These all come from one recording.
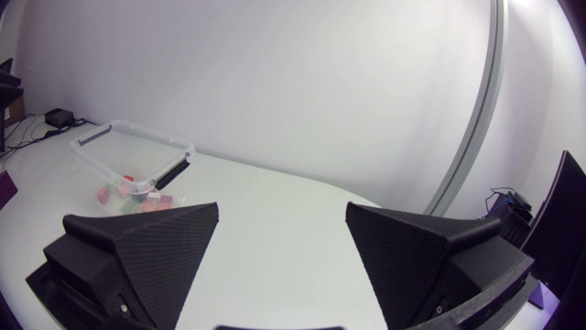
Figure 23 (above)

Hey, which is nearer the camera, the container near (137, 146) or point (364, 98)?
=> The container near (137, 146)
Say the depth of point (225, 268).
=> 36.0 centimeters
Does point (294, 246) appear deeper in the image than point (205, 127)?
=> No
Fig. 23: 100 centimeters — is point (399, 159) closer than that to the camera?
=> Yes
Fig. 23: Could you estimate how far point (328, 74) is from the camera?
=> 61.5 centimeters
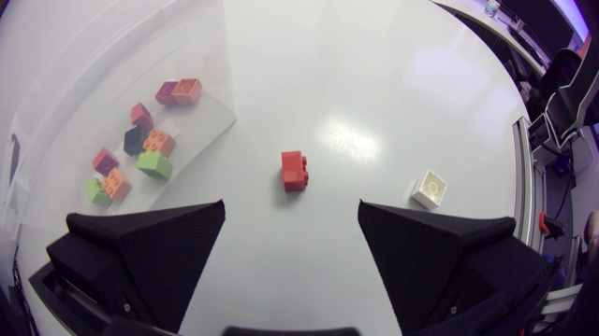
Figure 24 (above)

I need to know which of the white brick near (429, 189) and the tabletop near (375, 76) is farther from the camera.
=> The tabletop
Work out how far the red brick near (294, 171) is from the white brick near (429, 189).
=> 14.9 centimeters
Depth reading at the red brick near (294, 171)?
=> 19.5 centimeters
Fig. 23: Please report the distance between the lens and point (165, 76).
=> 62.7 centimeters
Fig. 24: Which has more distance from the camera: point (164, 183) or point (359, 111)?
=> Point (359, 111)
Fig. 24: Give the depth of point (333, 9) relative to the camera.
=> 40.6 centimeters
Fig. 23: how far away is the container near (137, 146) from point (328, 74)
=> 59.0 centimeters
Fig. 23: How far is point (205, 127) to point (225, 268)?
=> 50.4 centimeters
